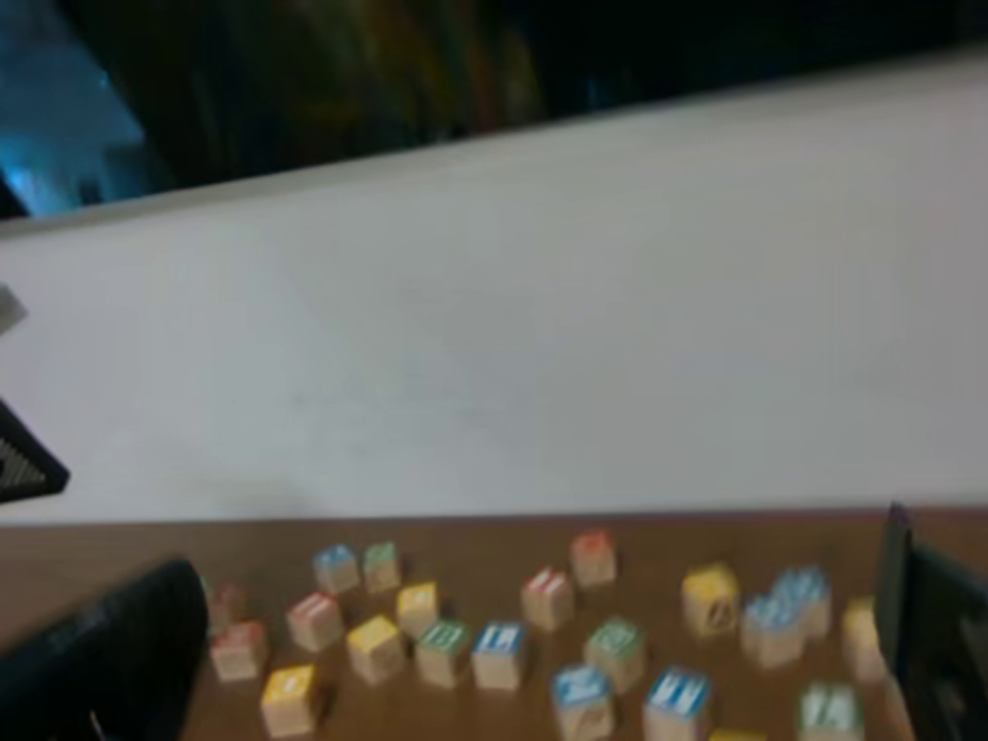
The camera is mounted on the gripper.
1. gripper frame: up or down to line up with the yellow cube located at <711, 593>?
down
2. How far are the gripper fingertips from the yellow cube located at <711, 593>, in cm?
43.4
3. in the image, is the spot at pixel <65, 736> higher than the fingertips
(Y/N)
N.
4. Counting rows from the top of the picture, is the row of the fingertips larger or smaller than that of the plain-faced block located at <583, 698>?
Smaller.
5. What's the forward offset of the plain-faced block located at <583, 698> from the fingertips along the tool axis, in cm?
21.6
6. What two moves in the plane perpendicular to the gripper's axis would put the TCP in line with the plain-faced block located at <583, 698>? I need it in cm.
right 3.3 and down 28.4
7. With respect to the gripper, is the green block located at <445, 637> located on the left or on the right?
left
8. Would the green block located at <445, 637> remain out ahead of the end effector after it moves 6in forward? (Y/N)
Y.
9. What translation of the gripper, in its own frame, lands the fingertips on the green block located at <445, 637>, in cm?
left 6.2, down 30.9 and forward 28.8
